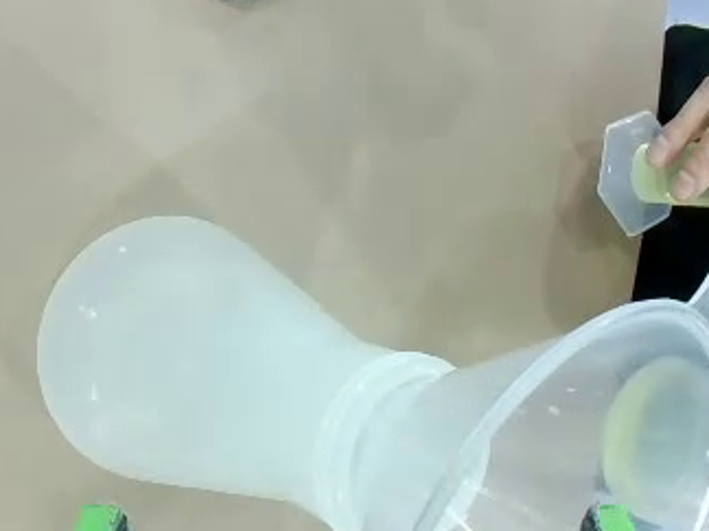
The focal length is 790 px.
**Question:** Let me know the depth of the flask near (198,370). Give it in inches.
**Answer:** approximately 12.5 inches

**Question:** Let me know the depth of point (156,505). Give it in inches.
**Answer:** approximately 12.4 inches

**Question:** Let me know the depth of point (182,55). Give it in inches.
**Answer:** approximately 12.2 inches

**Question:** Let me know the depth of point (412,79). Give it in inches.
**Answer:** approximately 14.8 inches

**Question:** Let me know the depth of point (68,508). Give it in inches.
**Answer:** approximately 11.6 inches

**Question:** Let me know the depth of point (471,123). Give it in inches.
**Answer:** approximately 15.7 inches

